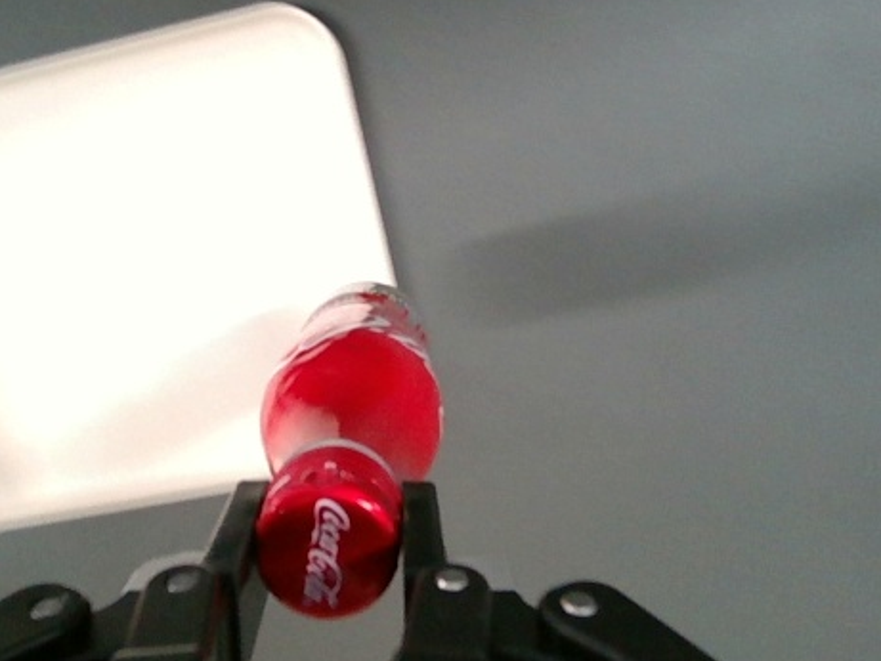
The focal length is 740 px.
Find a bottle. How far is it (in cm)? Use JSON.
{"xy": [352, 411], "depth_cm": 17.4}
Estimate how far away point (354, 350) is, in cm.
19.4
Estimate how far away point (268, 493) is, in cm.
13.4
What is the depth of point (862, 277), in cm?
40.7
